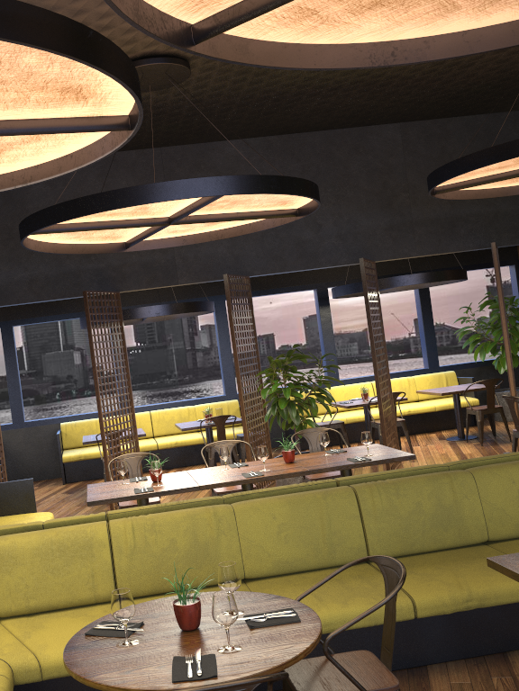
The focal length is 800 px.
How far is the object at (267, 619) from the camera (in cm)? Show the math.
Edges: (245, 622), (297, 614)
True size ≈ 21.0 cm
Size in the image = √((297 - 245)² + (622 - 614)²) = 53 px
Depth = focal length · true size / size in the image = 800 · 21.0 / 53 = 317.0 cm
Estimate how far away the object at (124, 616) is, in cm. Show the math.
Edges: (120, 588), (127, 646)
True size ≈ 22.7 cm
Size in the image = √((127 - 120)² + (646 - 588)²) = 58 px
Depth = focal length · true size / size in the image = 800 · 22.7 / 58 = 313.1 cm
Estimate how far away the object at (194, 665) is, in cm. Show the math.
Edges: (172, 667), (217, 667)
True size ≈ 15.8 cm
Size in the image = 217 - 172 = 45 px
Depth = focal length · true size / size in the image = 800 · 15.8 / 45 = 280.9 cm
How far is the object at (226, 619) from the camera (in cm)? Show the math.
Edges: (221, 590), (232, 652)
True size ≈ 23.2 cm
Size in the image = √((232 - 221)² + (652 - 590)²) = 63 px
Depth = focal length · true size / size in the image = 800 · 23.2 / 63 = 294.6 cm
